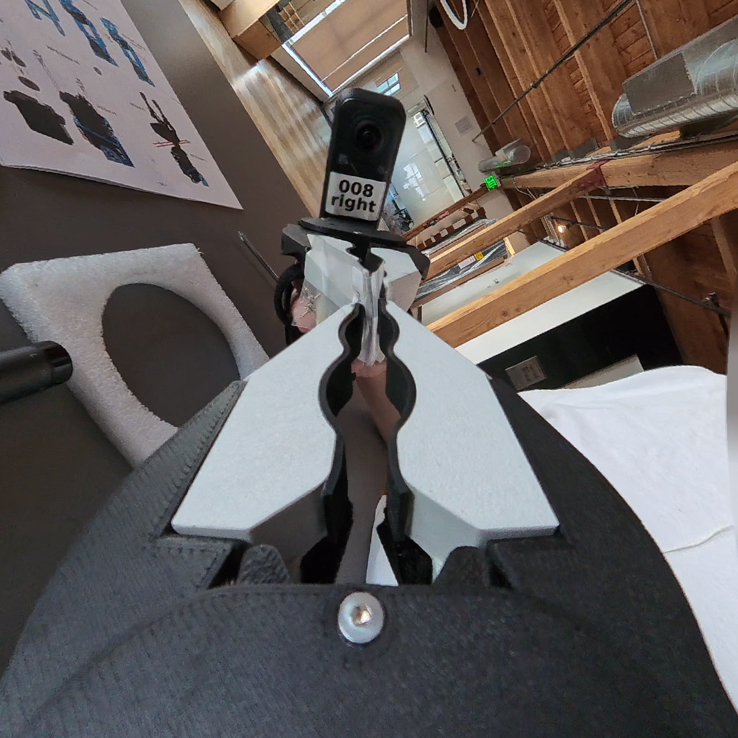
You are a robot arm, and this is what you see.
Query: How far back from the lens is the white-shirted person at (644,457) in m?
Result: 0.272
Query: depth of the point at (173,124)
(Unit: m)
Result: 0.320
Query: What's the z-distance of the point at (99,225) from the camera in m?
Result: 0.204
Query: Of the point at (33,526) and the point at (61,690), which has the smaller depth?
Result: point at (61,690)
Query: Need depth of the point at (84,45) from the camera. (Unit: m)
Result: 0.257
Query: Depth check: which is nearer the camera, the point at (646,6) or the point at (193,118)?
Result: point at (193,118)
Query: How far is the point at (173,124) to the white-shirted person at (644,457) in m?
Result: 0.441
